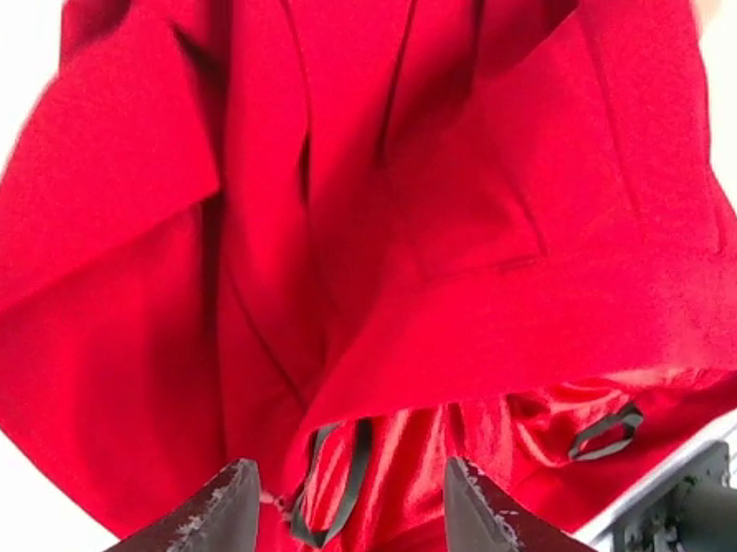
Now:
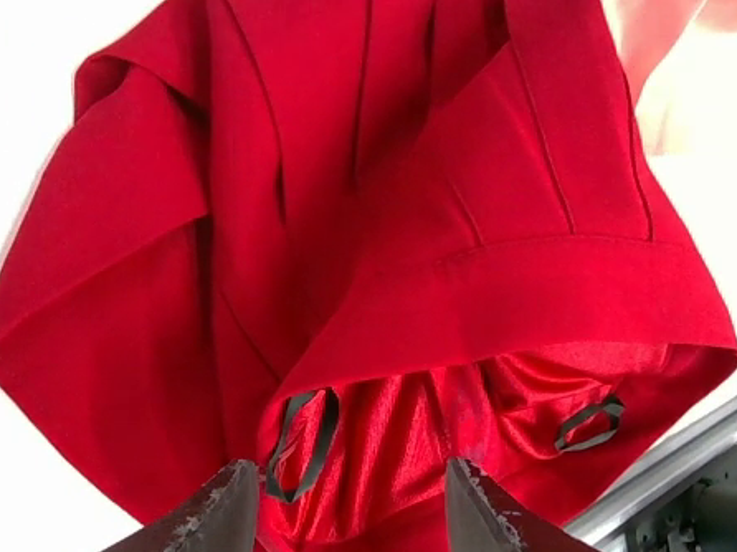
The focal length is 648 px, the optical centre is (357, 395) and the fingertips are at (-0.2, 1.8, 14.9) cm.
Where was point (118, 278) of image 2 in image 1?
[111, 264]
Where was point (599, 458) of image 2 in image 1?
[609, 468]
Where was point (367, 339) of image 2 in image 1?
[411, 359]
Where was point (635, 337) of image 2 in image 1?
[698, 364]
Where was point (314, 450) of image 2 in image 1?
[345, 486]
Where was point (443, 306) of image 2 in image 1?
[498, 323]
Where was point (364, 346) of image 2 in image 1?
[408, 367]
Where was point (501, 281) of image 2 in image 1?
[564, 297]
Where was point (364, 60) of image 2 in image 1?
[410, 15]
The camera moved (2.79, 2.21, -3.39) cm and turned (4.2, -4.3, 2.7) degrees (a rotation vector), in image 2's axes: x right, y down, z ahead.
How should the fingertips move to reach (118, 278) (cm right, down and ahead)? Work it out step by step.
In image 1: (111, 264)
Lens distortion: small
Without the rotation = (111, 264) rotated by (-4.2, 4.3, -2.7) degrees = (163, 326)
Parallax in y = 326 - 278 = 48 px
Pixels from centre = 326 - 395 = -69 px
Depth = (focal length * move down - pixels from centre * move ahead) / parallax = (648 * 2.21 - (-69) * (-3.39)) / 48 = (1432.08 - 233.91) / 48 = 1198.17 / 48 = 25.0 cm
Right of the camera = (x - centre x) * depth / focal length = (118 - 357) * 25.0 / 648 = -9.2 cm
Down from the camera = (y - centre y) * depth / focal length = (278 - 395) * 25.0 / 648 = -4.5 cm
From the fingertips = (right, down, depth) - fingertips = (-9.2, -4.5, 25.0) - (-0.2, 1.8, 14.9) = (-9.0, -6.3, 10.1) cm
Is that point where the fingertips would close? no
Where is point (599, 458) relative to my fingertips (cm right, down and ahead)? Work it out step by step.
In image 1: (609, 468)
Lens distortion: small
Without the rotation = (609, 468) rotated by (-4.2, 4.3, -2.7) degrees = (674, 506)
Parallax in x = 674 - 599 = 75 px
Pixels from centre = 674 - 357 = 317 px
Depth = (focal length * move right - pixels from centre * move ahead) / parallax = (648 * 2.79 - 317 * (-3.39)) / 75 = (1807.92 - (-1074.63)) / 75 = 2882.55 / 75 = 38.4 cm
Right of the camera = (x - centre x) * depth / focal length = (599 - 357) * 38.4 / 648 = 14.3 cm
Down from the camera = (y - centre y) * depth / focal length = (458 - 395) * 38.4 / 648 = 3.7 cm
From the fingertips = (right, down, depth) - fingertips = (14.3, 3.7, 38.4) - (-0.2, 1.8, 14.9) = (14.5, 1.9, 23.5) cm
Is that point where the fingertips would close? no
